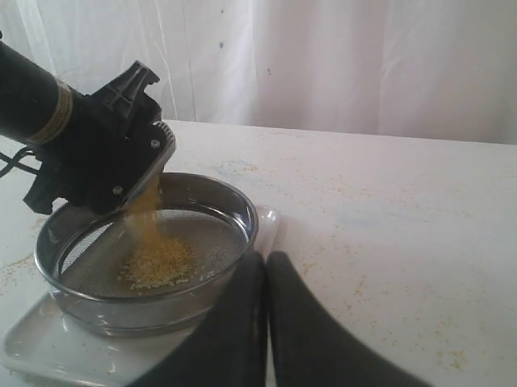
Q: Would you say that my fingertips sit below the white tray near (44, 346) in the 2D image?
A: No.
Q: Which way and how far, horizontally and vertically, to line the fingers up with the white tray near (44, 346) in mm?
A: Left by 174 mm / down by 171 mm.
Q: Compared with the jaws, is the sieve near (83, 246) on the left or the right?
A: Left.
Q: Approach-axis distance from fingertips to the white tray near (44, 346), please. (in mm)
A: Around 161 mm.
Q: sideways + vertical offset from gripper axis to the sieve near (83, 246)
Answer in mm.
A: Left by 186 mm / down by 147 mm.
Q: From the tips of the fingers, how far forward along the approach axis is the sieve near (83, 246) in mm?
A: Around 280 mm.
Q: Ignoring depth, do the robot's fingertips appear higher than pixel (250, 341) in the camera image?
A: Yes.
